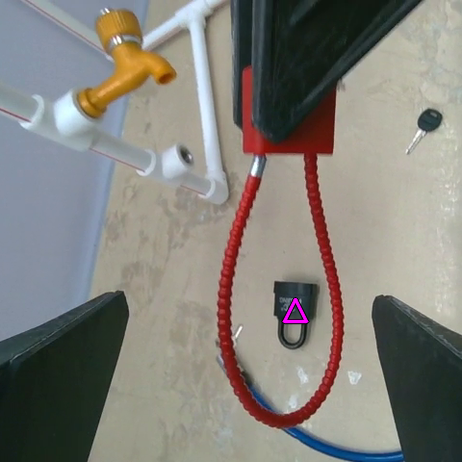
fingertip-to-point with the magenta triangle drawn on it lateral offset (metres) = right 0.041
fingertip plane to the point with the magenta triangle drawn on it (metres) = 0.204
